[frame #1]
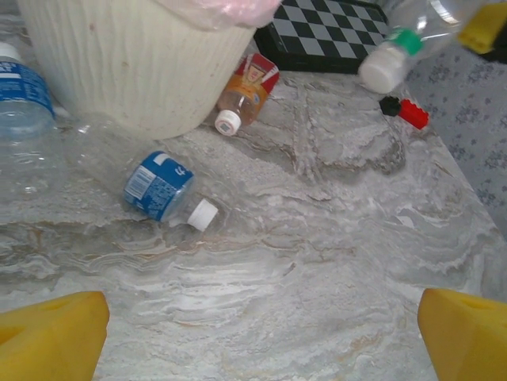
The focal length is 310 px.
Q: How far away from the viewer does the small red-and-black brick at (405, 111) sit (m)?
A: 0.616 m
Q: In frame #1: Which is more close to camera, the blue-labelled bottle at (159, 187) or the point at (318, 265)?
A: the blue-labelled bottle at (159, 187)
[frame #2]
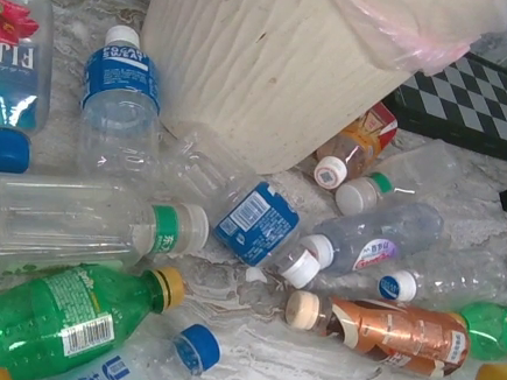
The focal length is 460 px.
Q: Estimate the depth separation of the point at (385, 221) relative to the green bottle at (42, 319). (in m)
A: 0.204 m
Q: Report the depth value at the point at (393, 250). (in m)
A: 0.444 m
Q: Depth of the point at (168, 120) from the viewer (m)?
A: 0.430 m
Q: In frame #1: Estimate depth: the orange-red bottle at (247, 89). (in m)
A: 0.407 m
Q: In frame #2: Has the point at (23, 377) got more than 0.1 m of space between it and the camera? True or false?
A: true
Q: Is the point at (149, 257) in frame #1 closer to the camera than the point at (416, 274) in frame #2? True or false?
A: true
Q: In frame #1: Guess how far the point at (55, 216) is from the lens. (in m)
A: 0.307 m
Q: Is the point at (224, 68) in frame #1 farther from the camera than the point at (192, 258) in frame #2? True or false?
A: false
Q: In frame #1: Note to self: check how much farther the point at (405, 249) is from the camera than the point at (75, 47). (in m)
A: 0.214 m
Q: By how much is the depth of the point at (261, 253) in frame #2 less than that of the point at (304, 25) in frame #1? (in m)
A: 0.191 m
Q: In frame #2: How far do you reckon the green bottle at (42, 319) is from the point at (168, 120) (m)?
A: 0.231 m
